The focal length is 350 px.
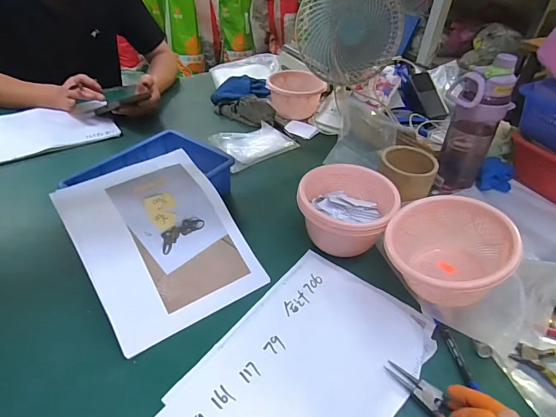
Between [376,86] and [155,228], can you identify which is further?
[376,86]

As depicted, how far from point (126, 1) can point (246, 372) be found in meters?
1.01

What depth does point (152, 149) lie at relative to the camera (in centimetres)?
69.2

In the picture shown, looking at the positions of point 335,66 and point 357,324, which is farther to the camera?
point 335,66

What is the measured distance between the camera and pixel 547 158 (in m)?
0.67

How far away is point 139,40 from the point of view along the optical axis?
40.14 inches

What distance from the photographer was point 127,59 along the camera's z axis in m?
2.36

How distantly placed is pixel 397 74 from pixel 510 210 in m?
0.43

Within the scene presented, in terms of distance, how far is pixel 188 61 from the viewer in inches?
102.61

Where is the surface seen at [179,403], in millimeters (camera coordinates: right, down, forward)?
(-108, 214, 389)

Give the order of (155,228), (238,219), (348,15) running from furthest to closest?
(348,15)
(238,219)
(155,228)

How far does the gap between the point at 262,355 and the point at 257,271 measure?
0.423 feet

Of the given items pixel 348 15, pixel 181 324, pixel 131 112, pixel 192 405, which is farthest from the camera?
pixel 131 112

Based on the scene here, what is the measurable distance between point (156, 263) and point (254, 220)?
202mm

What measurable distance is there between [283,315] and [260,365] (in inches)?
2.90

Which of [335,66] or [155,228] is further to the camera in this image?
[335,66]

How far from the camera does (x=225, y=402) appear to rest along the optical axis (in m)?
0.39

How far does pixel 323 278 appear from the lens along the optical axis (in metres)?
0.52

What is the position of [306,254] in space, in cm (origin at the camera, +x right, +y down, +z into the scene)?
(4.5, 7.3, 56.4)

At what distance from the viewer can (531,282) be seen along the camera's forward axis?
502mm

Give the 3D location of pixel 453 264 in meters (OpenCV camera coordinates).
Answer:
(0.252, 0.080, 0.508)

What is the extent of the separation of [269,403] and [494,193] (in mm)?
596

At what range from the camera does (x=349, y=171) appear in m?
0.58
